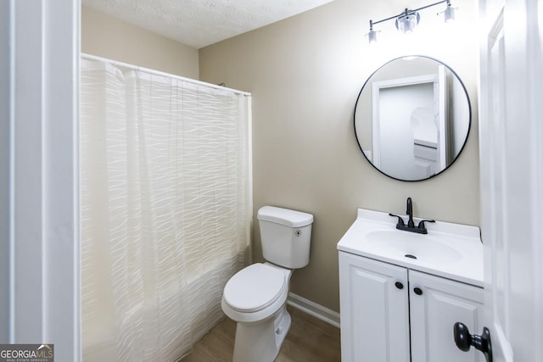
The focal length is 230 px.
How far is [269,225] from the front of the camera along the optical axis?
1835 millimetres

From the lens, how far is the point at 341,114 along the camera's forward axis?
1.66 m

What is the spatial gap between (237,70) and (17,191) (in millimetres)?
2152

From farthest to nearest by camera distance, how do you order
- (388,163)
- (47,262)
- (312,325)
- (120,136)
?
(312,325) > (388,163) > (120,136) > (47,262)

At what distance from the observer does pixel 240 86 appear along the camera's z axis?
216 cm

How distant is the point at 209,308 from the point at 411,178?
5.62 feet

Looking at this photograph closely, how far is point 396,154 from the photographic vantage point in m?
1.48

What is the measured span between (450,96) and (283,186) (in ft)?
4.08

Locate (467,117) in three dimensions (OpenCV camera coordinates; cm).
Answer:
(109, -35, 128)

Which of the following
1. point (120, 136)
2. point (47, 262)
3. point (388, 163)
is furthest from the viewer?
point (388, 163)

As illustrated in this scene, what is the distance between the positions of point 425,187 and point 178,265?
65.3 inches

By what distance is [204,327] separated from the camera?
67.9 inches

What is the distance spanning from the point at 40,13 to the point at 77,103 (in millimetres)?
108

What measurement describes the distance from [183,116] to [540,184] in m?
1.63

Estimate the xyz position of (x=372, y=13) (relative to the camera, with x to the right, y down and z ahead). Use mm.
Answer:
(649, -1084, 1492)

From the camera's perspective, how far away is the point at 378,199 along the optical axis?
155 cm

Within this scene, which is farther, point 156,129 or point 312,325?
point 312,325

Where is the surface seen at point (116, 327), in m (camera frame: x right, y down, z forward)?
(-0.82, 0.78, 1.23)

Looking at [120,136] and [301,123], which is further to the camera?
[301,123]

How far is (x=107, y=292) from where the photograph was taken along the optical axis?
1.22 m

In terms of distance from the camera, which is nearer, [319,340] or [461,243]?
[461,243]

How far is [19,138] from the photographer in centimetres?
28

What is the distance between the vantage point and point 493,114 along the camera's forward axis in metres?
0.53
